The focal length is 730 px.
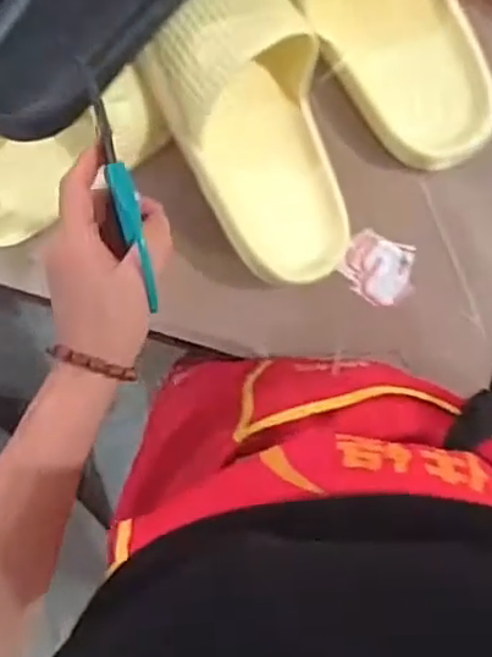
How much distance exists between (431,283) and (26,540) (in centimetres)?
32.7

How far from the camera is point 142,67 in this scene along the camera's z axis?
0.491 meters

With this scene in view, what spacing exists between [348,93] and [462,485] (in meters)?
0.304

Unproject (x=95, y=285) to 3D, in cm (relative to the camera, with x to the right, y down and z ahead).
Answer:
(-8.1, -2.5, 38.8)

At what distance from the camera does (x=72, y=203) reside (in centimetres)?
39.0

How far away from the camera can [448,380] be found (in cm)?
54.3

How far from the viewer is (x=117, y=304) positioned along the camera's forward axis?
0.394 m

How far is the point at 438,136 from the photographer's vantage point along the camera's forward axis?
516 millimetres

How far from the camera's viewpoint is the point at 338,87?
518 millimetres

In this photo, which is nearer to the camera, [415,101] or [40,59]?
[40,59]

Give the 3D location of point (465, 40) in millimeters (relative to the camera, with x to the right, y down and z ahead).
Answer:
(150, -200, 500)

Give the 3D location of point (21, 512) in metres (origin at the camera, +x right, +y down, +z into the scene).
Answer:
(-0.115, 0.091, 0.377)

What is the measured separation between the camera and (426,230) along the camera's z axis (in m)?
0.539

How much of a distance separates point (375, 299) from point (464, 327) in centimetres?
6.4

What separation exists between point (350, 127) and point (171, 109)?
13.3cm

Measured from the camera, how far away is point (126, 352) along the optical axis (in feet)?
1.318

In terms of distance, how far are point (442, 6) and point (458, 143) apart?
0.095 meters

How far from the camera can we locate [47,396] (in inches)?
15.50

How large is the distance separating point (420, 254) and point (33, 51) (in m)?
0.304
